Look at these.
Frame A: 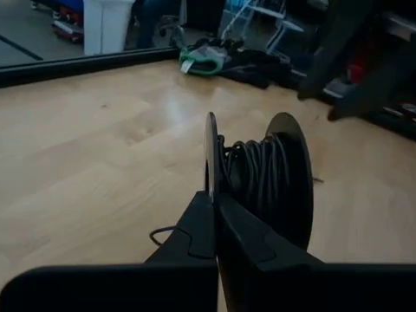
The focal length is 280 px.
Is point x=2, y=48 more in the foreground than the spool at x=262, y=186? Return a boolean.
false
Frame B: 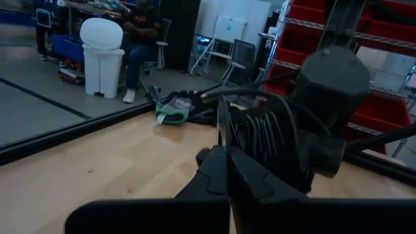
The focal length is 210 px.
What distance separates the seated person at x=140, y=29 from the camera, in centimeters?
264.5 cm
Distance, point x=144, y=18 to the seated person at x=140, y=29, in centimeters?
19.2 cm
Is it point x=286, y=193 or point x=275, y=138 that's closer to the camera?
point x=286, y=193
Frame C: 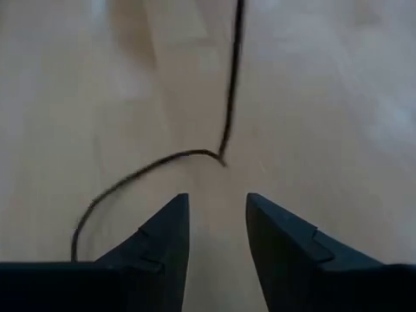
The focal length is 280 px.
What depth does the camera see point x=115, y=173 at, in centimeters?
14.4 cm
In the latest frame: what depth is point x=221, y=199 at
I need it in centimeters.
13.3 cm
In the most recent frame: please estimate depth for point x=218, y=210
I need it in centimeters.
13.0 cm
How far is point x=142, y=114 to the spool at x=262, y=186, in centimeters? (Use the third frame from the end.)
25.5 cm
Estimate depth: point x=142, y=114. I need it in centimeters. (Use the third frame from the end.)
34.5 cm
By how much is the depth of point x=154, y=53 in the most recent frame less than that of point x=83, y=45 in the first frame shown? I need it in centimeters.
265.2 cm
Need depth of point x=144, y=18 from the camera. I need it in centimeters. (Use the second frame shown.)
271.7 cm
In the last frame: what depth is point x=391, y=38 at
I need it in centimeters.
20.2 cm
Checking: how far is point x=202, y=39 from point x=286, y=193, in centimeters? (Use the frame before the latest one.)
516.7 cm
